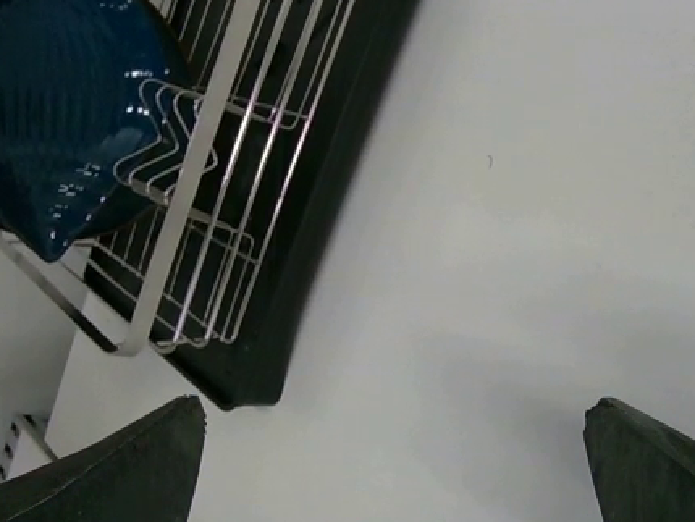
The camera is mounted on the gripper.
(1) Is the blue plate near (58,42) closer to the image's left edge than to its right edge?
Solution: yes
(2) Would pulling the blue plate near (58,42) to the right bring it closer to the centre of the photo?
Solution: yes
